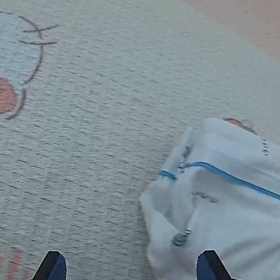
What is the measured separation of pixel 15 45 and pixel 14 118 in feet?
0.205

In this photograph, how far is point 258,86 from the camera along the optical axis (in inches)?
10.25

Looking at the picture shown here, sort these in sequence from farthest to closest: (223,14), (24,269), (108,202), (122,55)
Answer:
(223,14)
(122,55)
(108,202)
(24,269)

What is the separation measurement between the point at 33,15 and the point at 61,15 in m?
0.023

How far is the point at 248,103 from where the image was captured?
24.4 cm

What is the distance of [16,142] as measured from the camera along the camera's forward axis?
0.514 feet

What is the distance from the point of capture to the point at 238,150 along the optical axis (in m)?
0.158

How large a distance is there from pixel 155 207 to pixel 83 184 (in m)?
0.046

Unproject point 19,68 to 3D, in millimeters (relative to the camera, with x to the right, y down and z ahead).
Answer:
(-84, -53, 174)

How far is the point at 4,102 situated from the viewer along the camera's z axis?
16.3 cm

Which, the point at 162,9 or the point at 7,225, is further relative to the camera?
the point at 162,9

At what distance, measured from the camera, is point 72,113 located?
176mm

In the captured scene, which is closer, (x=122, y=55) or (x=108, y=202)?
(x=108, y=202)

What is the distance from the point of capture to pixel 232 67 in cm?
25.4

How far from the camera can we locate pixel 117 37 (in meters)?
0.212

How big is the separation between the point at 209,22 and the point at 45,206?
24.4 cm

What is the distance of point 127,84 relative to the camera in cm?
19.9

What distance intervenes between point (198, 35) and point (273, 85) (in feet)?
0.332

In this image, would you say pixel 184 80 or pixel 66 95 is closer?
pixel 66 95

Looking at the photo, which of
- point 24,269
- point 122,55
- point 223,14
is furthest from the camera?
point 223,14

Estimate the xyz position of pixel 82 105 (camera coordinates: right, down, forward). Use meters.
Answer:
(-0.039, -0.024, 0.180)

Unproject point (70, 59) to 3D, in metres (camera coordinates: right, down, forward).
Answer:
(-0.050, -0.061, 0.190)

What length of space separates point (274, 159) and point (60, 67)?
15.9cm
